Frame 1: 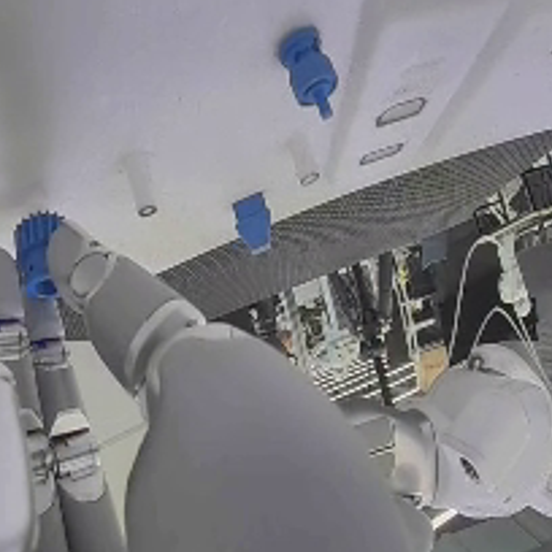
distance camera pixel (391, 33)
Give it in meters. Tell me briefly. Estimated at 0.119 m.
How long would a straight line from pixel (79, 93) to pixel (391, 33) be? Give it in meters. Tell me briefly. roughly 0.100 m
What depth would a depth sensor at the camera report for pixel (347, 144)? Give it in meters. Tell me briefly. Roughly 0.182 m.
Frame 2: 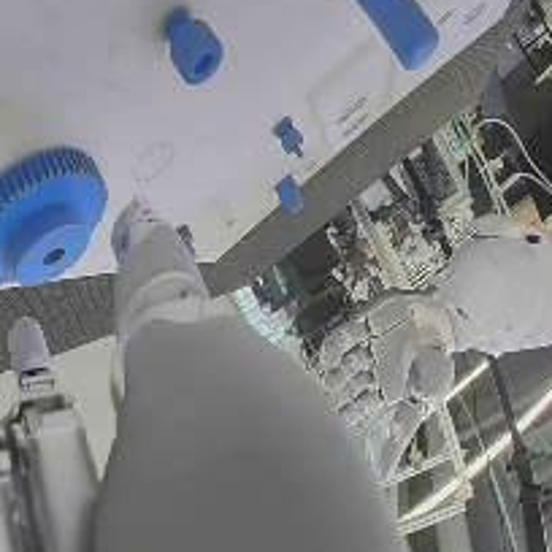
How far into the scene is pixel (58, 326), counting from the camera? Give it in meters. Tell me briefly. Its depth is about 0.267 m.
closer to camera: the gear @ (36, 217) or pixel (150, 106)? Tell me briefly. Looks like the gear @ (36, 217).
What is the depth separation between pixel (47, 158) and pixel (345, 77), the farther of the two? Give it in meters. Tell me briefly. 0.125 m.
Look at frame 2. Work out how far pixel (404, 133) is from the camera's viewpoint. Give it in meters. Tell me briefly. Estimated at 0.539 m.
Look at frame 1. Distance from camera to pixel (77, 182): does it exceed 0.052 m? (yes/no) Yes
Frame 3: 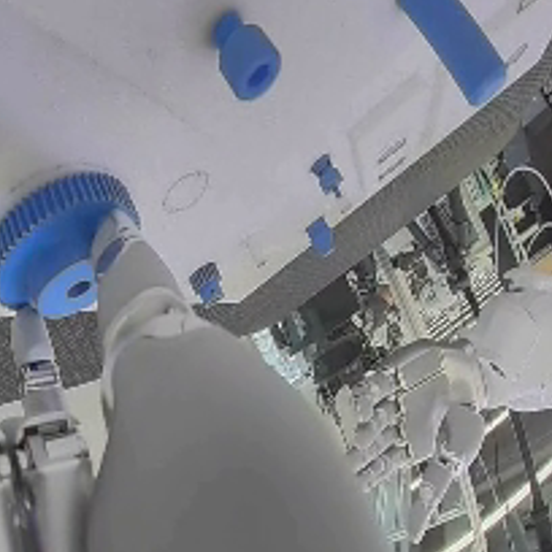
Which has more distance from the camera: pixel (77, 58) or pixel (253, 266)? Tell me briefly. It would be pixel (253, 266).
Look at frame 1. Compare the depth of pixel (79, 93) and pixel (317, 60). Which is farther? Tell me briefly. Pixel (317, 60) is further.
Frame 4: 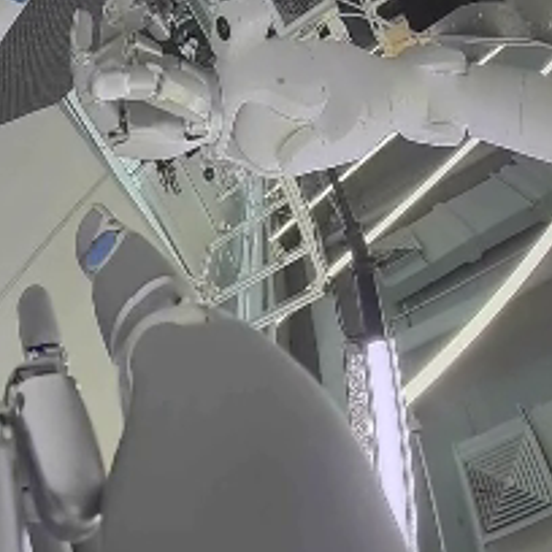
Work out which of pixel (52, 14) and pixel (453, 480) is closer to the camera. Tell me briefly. Pixel (52, 14) is closer.
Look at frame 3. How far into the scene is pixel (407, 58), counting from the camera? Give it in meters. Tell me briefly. Estimated at 0.186 m.
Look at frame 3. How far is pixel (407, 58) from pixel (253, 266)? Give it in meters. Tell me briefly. ~0.195 m
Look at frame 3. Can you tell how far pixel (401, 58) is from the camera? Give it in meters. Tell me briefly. The depth is 0.183 m.
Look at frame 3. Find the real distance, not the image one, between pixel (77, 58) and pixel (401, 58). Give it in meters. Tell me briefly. I'd say 0.161 m.
